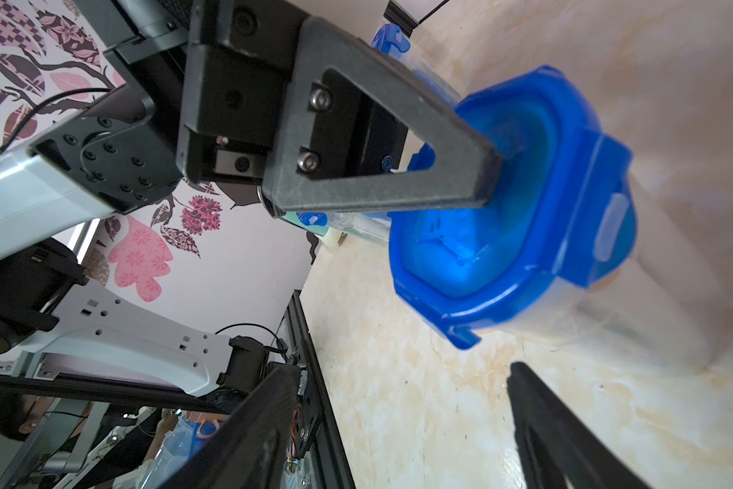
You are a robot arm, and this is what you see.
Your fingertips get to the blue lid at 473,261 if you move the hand 2 centimeters to the right, 3 centimeters up and 1 centimeter forward.
